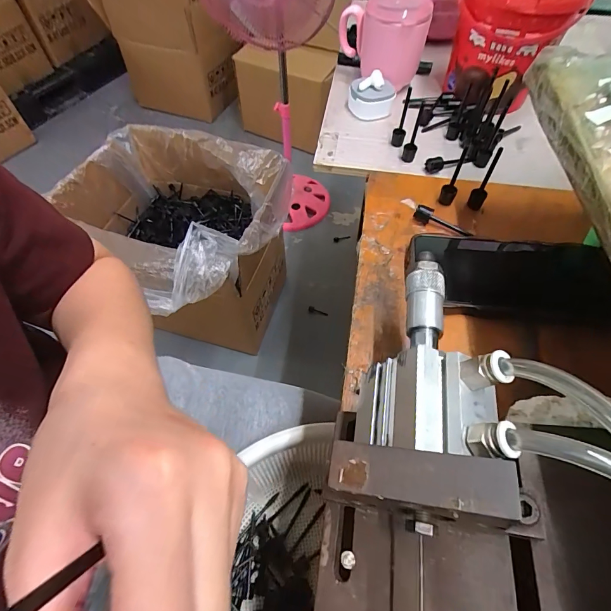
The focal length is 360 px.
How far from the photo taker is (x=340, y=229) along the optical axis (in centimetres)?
130.6

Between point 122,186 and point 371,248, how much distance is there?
2.772 feet

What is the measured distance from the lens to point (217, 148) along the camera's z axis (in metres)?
0.849

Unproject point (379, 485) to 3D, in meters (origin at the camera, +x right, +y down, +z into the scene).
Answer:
(0.029, 0.071, 0.142)

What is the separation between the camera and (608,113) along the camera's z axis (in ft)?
0.678

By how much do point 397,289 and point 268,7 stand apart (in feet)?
2.724

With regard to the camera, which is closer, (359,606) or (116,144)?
(359,606)

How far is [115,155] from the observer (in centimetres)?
88.0

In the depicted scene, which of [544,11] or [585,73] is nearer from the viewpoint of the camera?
[585,73]

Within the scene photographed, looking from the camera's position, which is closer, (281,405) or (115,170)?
(281,405)

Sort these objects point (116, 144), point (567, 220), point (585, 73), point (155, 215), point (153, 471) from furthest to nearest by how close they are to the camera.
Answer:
point (155, 215), point (116, 144), point (567, 220), point (585, 73), point (153, 471)

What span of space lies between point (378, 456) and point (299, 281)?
40.58 inches

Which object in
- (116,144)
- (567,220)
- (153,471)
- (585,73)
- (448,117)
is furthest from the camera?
(116,144)

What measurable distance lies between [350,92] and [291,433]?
424mm

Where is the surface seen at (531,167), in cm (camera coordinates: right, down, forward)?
(26.5, -16.2, 42.1)

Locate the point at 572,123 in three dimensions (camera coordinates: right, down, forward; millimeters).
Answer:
(160, -109, 215)

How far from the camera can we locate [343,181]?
1434mm

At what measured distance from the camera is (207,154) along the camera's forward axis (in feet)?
2.959

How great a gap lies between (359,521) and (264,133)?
5.563ft

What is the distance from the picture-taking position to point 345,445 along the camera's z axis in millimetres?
154

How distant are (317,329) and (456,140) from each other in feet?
2.496

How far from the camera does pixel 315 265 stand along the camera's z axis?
1.206 meters

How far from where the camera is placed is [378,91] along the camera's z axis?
434 millimetres
